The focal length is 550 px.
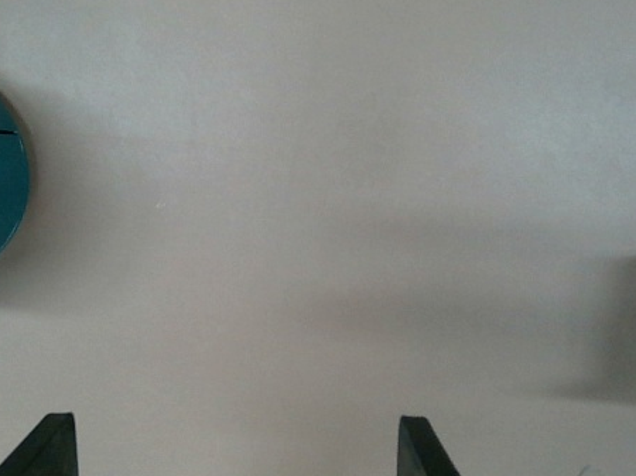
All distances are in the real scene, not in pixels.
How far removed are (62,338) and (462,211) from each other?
0.46 meters

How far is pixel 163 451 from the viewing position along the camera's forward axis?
61.9 cm

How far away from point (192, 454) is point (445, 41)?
530 millimetres

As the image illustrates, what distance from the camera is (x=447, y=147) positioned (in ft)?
1.92

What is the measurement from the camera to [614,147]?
1.961ft

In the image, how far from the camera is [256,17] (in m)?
0.56

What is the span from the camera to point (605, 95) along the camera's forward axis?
1.932 feet

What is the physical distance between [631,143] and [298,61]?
1.171 ft

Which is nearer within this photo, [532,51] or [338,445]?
[532,51]

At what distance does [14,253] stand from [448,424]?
0.52 m

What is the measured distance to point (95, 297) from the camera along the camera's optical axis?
0.59m

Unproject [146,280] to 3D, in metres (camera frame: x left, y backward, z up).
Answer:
(0.189, -0.588, -0.047)

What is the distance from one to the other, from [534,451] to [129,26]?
0.65m

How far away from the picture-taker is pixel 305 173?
0.58m

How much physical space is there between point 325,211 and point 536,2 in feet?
0.98

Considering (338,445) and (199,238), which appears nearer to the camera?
(199,238)

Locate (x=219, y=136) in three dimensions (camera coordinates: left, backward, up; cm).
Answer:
(10.4, -57.0, 10.7)

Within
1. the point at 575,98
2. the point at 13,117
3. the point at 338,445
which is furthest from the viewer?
the point at 338,445

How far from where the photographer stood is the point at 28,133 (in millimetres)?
556

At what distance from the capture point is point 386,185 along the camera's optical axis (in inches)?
23.17

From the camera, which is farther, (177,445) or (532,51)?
(177,445)

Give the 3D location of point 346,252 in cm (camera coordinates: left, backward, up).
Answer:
(-3.0, -59.7, -1.5)

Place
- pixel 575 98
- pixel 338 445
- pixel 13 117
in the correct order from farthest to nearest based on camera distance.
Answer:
pixel 338 445
pixel 575 98
pixel 13 117
